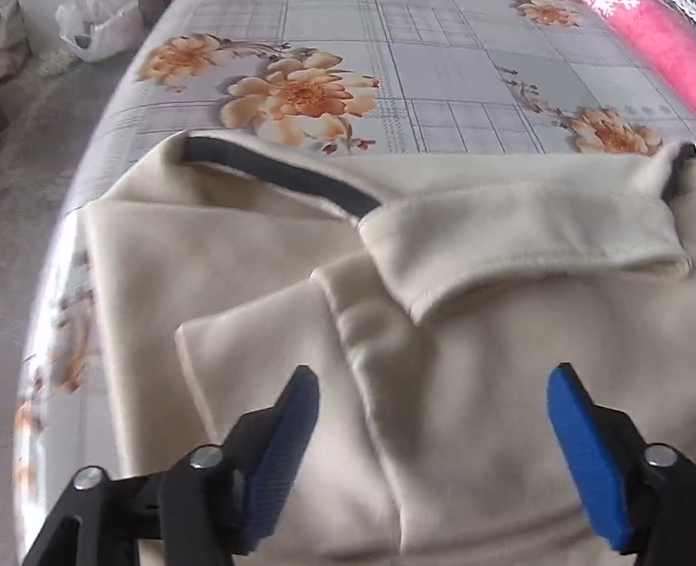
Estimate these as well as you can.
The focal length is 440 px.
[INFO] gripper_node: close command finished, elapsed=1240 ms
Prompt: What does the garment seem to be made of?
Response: It seems to be made of a soft, smooth knit fabric.

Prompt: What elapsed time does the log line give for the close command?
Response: 1240 ms

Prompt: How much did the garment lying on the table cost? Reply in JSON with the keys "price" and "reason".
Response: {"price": null, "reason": "The photo doesn't show what the garment cost, so I can't tell."}

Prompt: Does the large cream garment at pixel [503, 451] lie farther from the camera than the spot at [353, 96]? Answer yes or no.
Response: no

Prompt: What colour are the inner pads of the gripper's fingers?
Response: Blue

